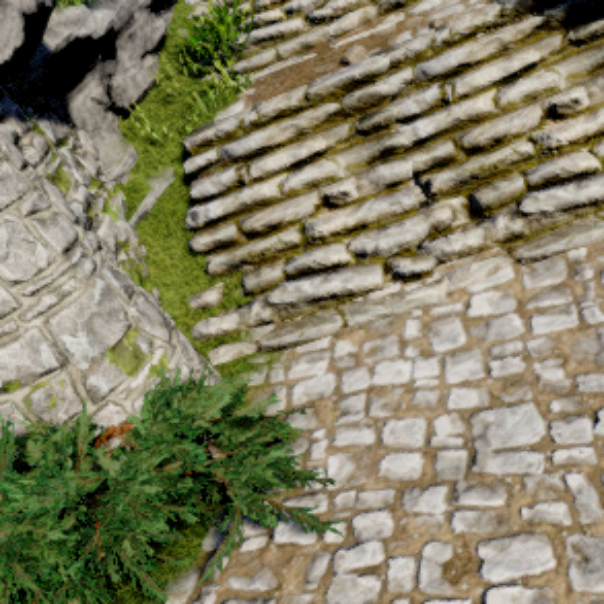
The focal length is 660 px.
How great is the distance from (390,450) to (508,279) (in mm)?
1991

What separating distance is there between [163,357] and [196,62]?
5.54m

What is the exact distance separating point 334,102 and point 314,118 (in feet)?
1.20

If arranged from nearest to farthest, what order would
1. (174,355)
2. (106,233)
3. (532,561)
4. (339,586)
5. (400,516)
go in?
(532,561)
(339,586)
(400,516)
(174,355)
(106,233)

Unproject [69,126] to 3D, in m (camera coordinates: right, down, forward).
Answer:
(-2.68, -2.00, 7.82)

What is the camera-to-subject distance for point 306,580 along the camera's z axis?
4145 mm

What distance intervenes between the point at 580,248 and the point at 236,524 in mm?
3747

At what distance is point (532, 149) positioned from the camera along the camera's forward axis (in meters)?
6.32

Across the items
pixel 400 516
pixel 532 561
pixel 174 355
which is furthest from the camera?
pixel 174 355

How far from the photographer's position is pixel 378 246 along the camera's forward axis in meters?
6.39

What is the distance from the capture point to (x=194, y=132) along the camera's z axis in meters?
8.26

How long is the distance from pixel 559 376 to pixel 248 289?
325cm

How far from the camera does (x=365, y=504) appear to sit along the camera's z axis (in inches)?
177

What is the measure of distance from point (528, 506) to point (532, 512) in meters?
0.05

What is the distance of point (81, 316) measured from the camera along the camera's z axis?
5226mm

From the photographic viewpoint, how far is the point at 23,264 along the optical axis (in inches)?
200

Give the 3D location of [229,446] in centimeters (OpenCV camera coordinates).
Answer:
(-56, 113, 510)

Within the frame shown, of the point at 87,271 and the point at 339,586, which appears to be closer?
the point at 339,586

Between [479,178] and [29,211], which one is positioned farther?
[479,178]

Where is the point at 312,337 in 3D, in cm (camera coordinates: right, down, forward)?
(10, 35, 627)

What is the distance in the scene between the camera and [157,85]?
9.39 m

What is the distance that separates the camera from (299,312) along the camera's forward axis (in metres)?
6.51

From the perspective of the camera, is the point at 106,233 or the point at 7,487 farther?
the point at 106,233
